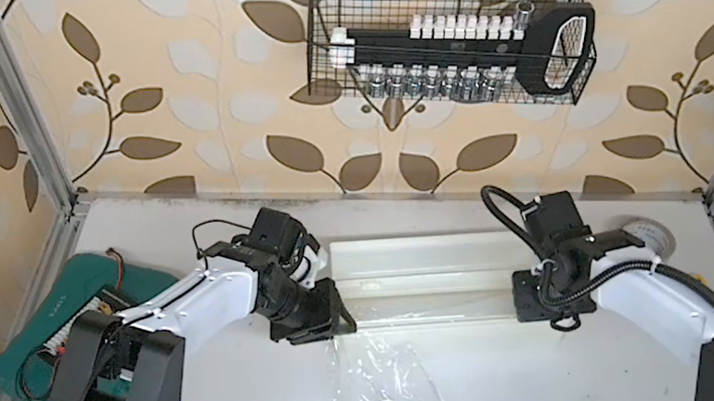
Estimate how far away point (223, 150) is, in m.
1.19
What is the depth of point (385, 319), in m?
0.98
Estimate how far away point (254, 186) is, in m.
1.25
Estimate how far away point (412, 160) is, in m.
1.20
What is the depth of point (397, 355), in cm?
95.3
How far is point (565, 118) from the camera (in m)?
1.14
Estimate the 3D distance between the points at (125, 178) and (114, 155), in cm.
5.6
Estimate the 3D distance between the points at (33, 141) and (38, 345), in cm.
38.4
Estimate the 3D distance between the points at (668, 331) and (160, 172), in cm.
91.4
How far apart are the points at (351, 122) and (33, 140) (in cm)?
53.5
